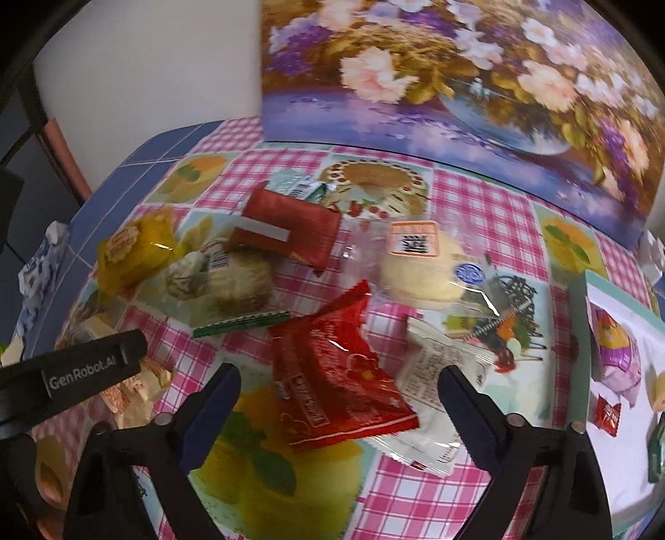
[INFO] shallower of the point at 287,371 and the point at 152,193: The point at 287,371.
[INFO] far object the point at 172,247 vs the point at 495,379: The point at 172,247.
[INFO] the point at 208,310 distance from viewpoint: 0.176 m.
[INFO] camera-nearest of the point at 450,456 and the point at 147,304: The point at 450,456.
